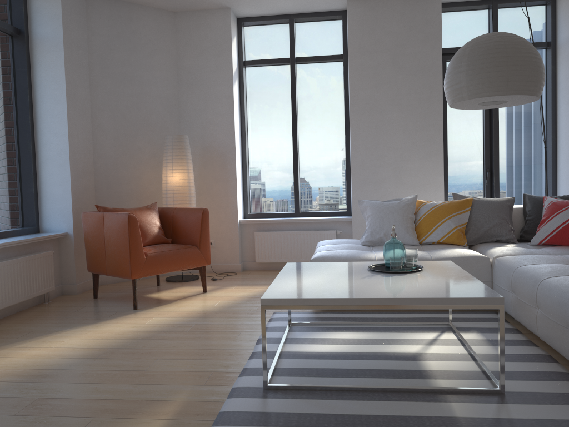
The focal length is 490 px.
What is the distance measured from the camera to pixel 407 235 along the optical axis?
423 centimetres

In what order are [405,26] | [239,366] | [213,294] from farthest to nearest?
[405,26], [213,294], [239,366]

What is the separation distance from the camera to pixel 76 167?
477 centimetres

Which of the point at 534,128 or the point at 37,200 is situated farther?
the point at 534,128

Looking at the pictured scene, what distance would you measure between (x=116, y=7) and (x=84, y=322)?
338 cm

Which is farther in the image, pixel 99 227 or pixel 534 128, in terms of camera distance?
pixel 534 128

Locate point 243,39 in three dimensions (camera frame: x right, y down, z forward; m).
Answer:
(-0.50, -2.09, 5.93)

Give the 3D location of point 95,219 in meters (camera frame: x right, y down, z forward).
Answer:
(-1.65, 0.05, 4.28)

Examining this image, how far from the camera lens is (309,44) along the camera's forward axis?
19.4ft

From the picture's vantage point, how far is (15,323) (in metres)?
3.71

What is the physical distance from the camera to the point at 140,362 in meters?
2.77

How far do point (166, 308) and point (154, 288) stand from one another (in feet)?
2.99

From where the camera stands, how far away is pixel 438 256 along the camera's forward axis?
3.69 m

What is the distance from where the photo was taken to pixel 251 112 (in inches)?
238

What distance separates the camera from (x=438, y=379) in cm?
238

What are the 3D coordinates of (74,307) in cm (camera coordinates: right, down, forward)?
(-178, 80, 417)

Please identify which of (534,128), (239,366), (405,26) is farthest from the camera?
(534,128)

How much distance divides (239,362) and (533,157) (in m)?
4.55

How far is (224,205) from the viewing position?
223 inches

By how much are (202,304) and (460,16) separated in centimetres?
437

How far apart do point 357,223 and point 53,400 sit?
3.79 metres

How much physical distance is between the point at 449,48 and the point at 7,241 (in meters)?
4.94
